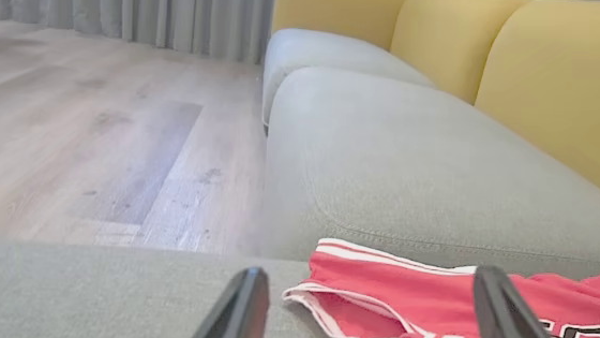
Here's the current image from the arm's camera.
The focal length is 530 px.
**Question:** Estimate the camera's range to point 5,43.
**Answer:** The depth is 283.1 cm.

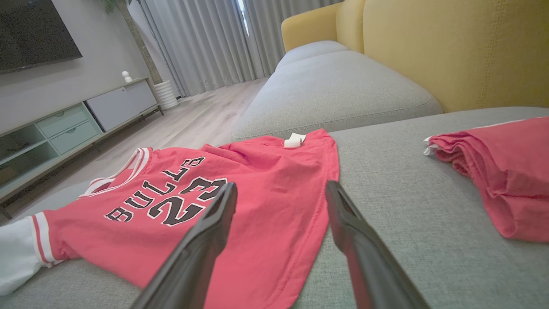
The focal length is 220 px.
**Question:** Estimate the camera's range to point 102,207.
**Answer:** The depth is 30.2 cm.

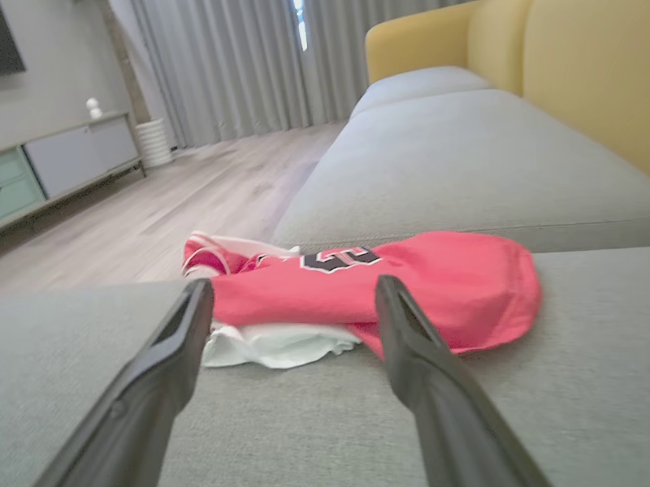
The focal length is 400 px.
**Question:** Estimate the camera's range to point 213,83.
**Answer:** The depth is 367.0 cm.

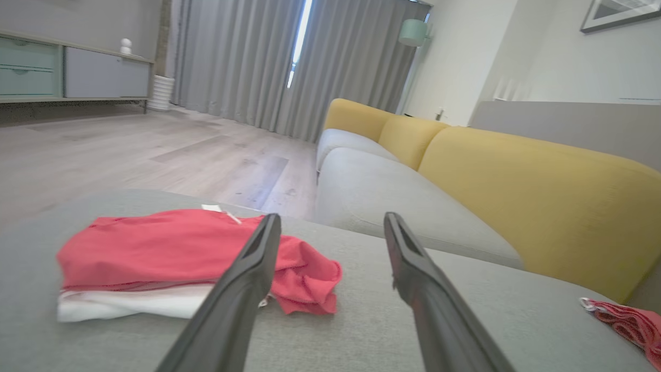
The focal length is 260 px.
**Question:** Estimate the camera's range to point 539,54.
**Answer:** The depth is 170.9 cm.

